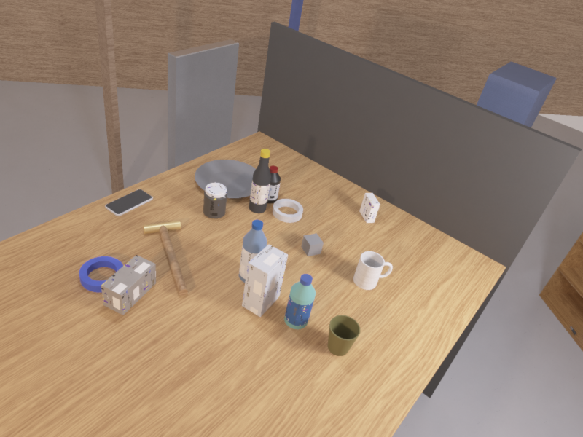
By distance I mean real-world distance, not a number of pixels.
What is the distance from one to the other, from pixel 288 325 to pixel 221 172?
2.399 ft

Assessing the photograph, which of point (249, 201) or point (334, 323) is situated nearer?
point (334, 323)

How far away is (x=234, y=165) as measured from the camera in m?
1.830

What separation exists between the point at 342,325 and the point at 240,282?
32.6 centimetres

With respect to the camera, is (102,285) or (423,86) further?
(423,86)

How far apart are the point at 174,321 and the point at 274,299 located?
0.274 m

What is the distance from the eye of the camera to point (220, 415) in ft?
3.485

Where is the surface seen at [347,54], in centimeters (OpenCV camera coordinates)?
(19.5, -57.4, 167.9)

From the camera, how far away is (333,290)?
4.645ft

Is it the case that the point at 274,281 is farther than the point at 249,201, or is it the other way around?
the point at 249,201

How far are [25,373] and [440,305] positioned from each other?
1104mm

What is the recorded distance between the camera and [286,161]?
6.378 feet

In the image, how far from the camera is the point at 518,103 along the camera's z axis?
201.3 cm

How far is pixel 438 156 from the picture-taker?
1.621 meters

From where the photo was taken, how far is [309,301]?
1.220 metres

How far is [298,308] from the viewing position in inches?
48.51

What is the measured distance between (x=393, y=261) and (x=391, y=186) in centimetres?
34.8

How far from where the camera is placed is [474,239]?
1.666m

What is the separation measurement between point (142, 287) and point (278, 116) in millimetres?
1010

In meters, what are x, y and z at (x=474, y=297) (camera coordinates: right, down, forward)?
(0.566, 0.245, 1.489)

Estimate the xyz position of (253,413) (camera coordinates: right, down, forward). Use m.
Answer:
(-0.084, 0.438, 1.079)
